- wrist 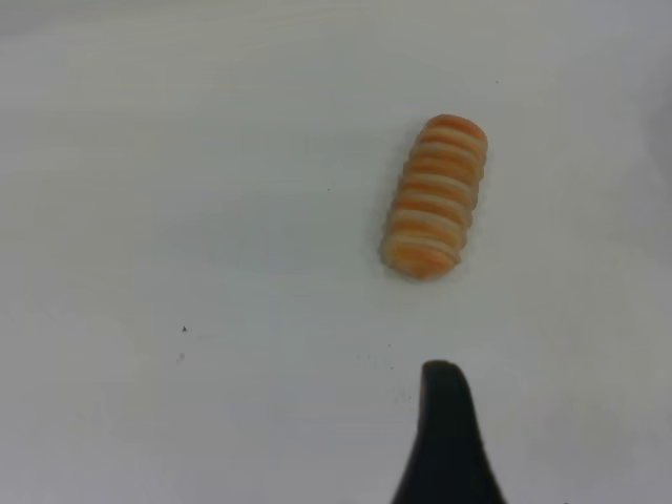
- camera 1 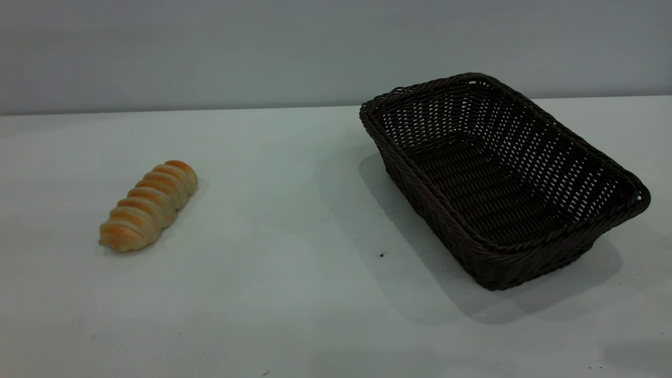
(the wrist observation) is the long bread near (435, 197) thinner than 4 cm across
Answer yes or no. No
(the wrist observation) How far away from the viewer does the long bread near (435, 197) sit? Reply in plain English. The long bread near (435, 197) is at a depth of 49.9 cm.
